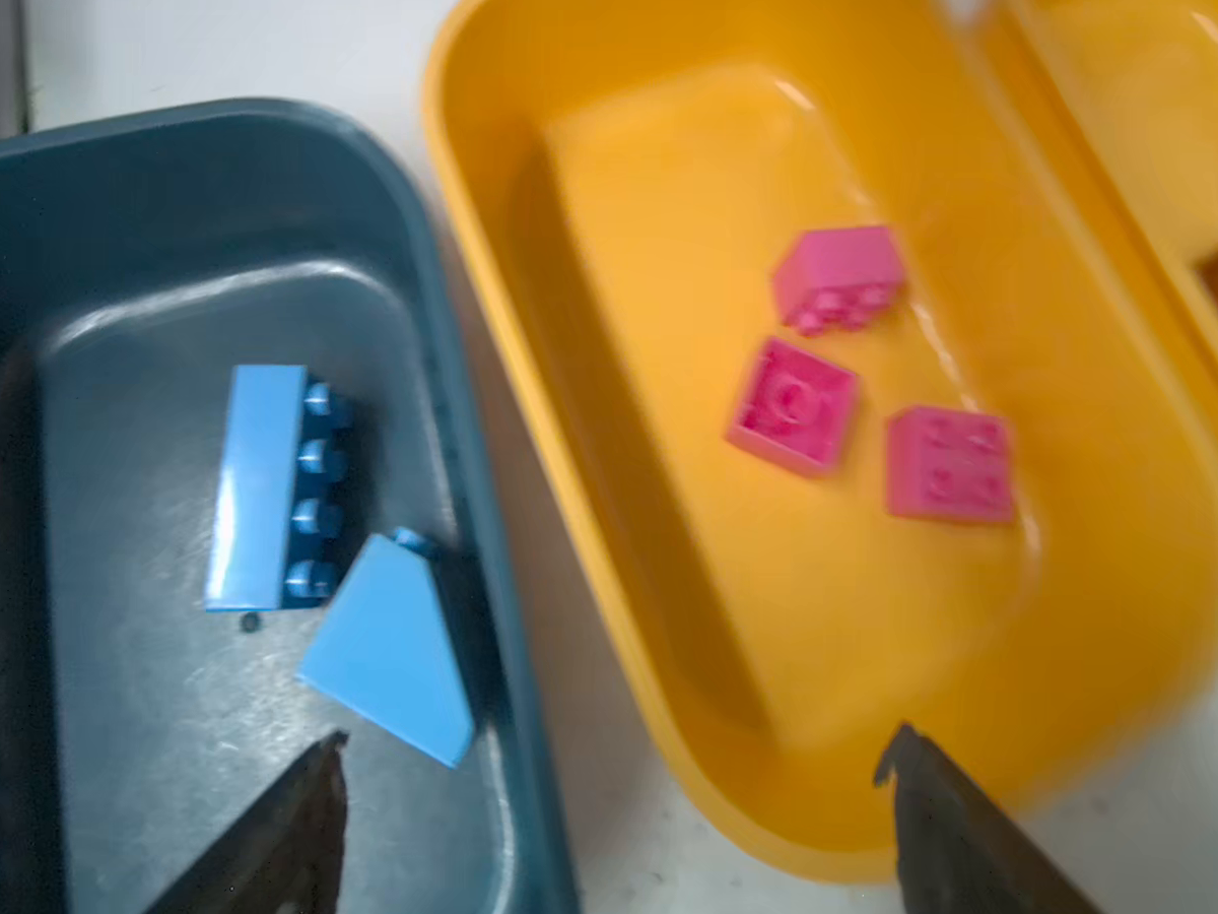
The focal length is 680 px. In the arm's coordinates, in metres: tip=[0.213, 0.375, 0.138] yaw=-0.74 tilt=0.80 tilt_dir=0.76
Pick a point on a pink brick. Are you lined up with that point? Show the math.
Pink brick: pixel (801, 394)
Where the gripper would land, going straight down: (595, 701)
Offset right in the picture ≈ 0.063 m
Offset up in the picture ≈ 0.087 m
Picture right, in the arm's axes = (cos(yaw), sin(yaw)) = (cos(-0.74), sin(-0.74)) = (0.738, -0.674)
Picture up, in the arm's axes = (-sin(yaw), cos(yaw)) = (0.674, 0.738)
Move = offset right × picture right + offset up × picture up = 0.063 × (0.738, -0.674) + 0.087 × (0.674, 0.738) = (0.105, 0.022) m
New position = tip + move = (0.213, 0.375) + (0.105, 0.022) = (0.318, 0.397) m
Distance to move = √(0.105² + 0.022²) = 0.107 m
Lined up (within 0.02 m)? 0.107 ≥ 0.02, so no
